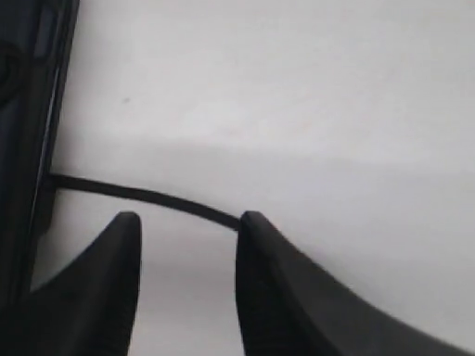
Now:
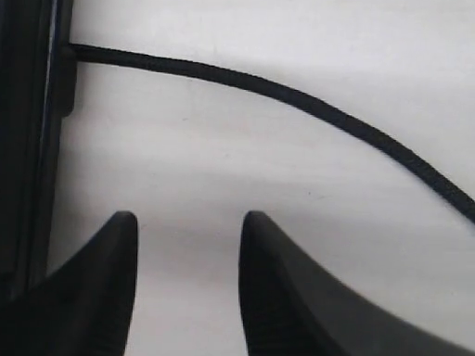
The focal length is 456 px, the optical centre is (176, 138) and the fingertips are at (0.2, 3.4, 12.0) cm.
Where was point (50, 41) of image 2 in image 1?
[39, 170]
